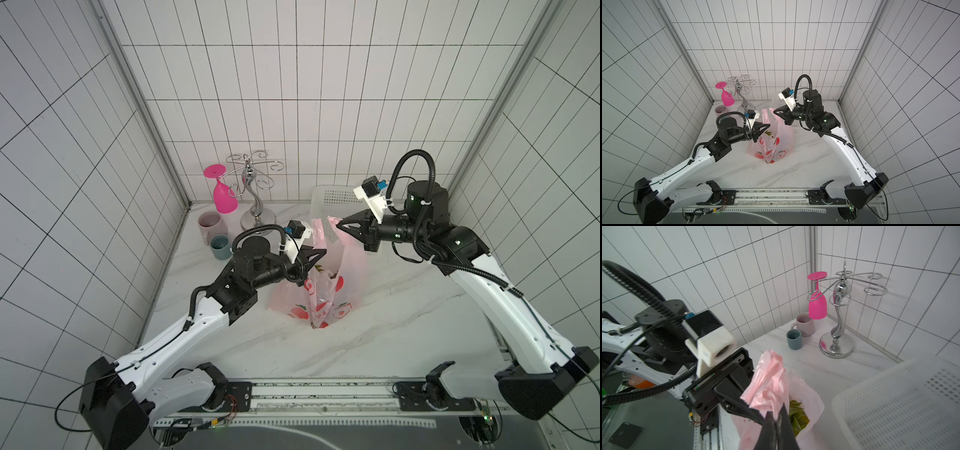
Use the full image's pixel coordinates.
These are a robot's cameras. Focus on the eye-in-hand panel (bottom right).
[request] How far should the jaws open to grab the grey-blue cup located at (793, 339)?
[A] 0.071 metres
[B] 0.039 metres
[reply] A
[request] how far is the grey-blue cup located at (793, 339) from the chrome stand located at (837, 334) in real life
[A] 0.019 metres
[B] 0.088 metres
[C] 0.041 metres
[D] 0.190 metres
[reply] D
[request] Tell me how far into the scene the grey-blue cup located at (793, 339) sits, measured from the camera.
[A] 0.596 metres
[B] 1.204 metres
[reply] A
[request] Give the depth of the chrome stand located at (837, 334) relative to the camera.
[A] 0.260 metres
[B] 0.538 metres
[C] 0.126 metres
[reply] B
